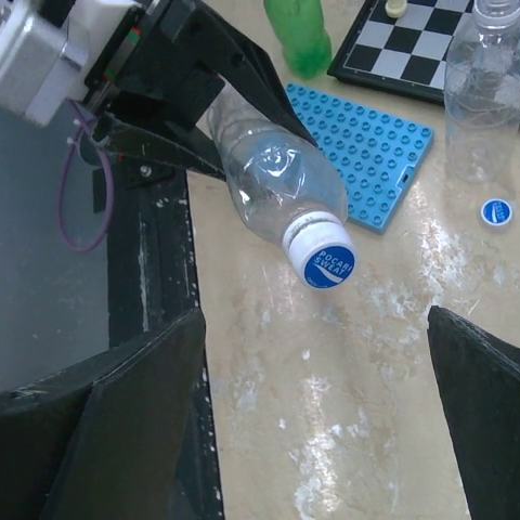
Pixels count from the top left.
Tracing a straight line with your finger from the bottle at [286, 189] toward the blue baseplate, do you move right or left?
Answer:
Right
Would a depth camera at this viewpoint give the bottle at [286, 189] a greater depth reading than the blue baseplate?
Answer:
No
Suppose the blue baseplate was accidentally set down in the bottle at [286, 189]'s spot. To return it, should it go left or right in this view?
Answer:
Right
